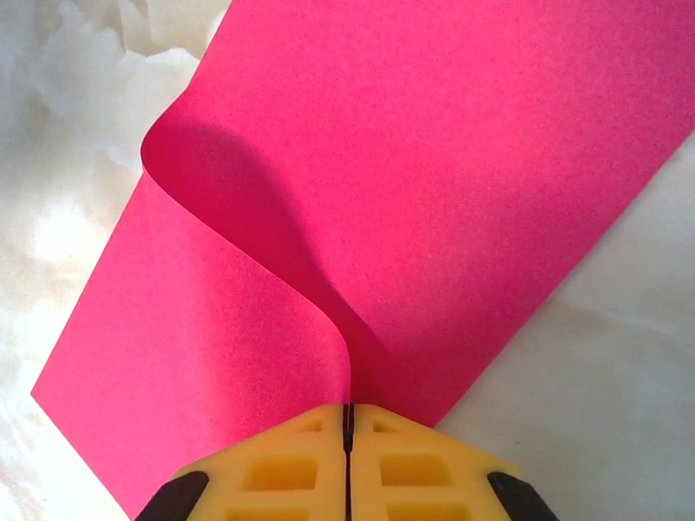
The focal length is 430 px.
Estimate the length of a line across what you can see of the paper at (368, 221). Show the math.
True size ~ 9.4 cm
Edge pixels: (197, 71), (506, 341)
Size in pixels = sqrt((506 - 197)**2 + (341 - 71)**2) = 410 px
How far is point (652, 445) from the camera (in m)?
0.075
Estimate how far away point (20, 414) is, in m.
0.139
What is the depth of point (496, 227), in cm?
8.1
